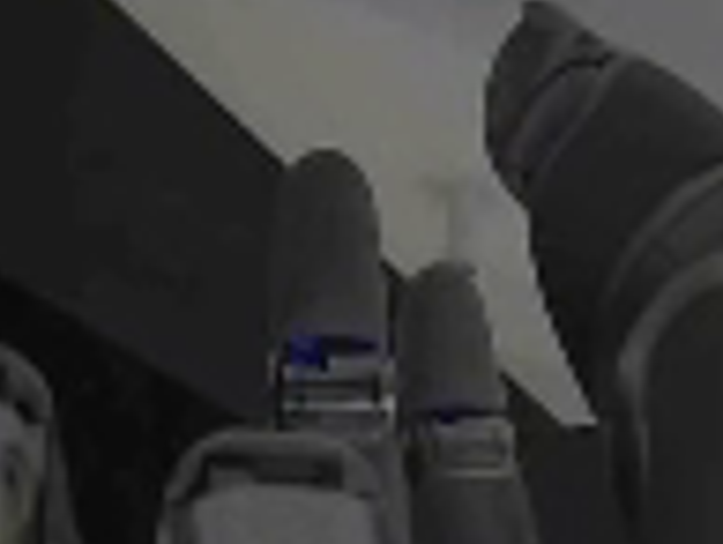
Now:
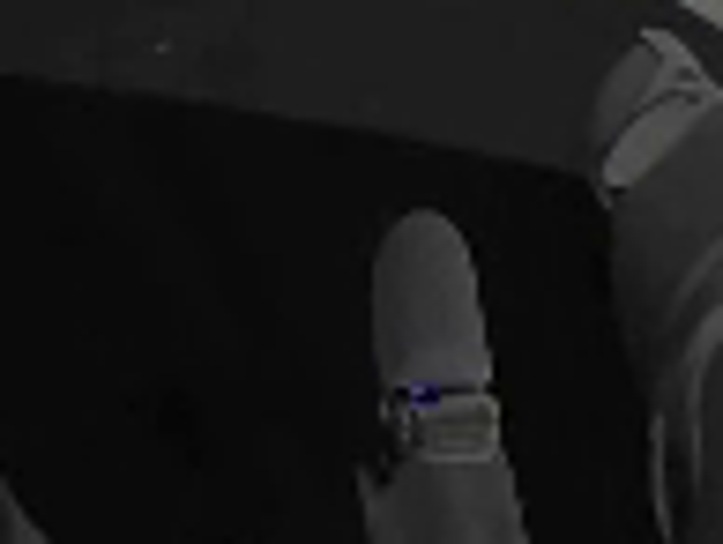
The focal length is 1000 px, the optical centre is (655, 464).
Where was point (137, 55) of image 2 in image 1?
out of view
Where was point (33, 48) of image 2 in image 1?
out of view
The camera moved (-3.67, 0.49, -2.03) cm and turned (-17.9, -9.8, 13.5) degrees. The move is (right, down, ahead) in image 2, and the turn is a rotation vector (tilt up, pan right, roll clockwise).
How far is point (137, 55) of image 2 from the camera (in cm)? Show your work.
Match in image 1: out of view, so can't triangulate
Depth by eye ≈ 26.5 cm
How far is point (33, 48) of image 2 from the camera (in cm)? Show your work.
Match in image 1: out of view, so can't triangulate
Depth by eye ≈ 24.0 cm
